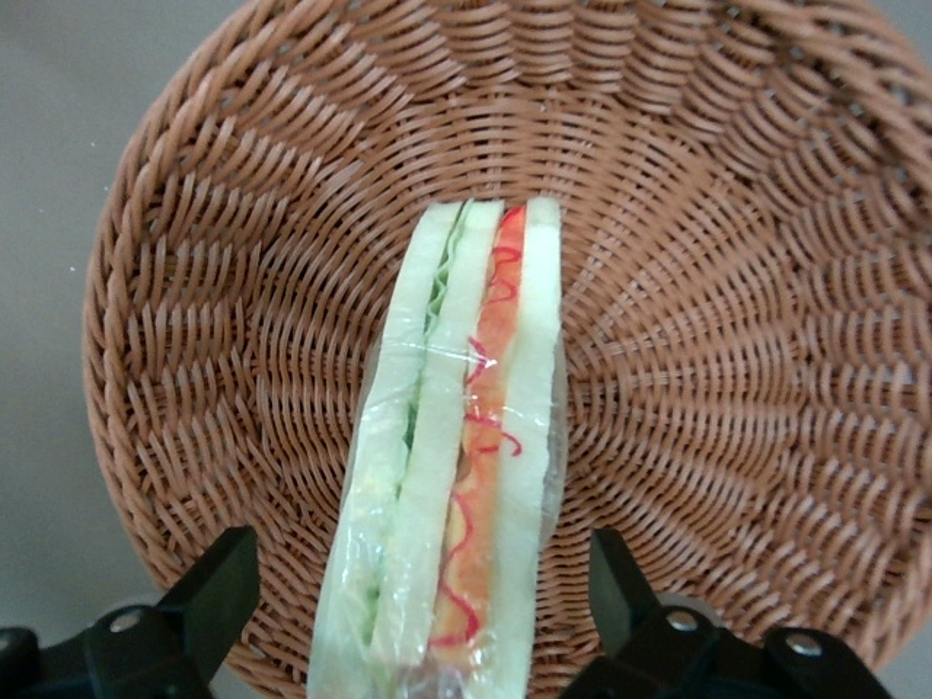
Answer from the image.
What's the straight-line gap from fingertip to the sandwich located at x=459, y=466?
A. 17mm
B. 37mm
B.

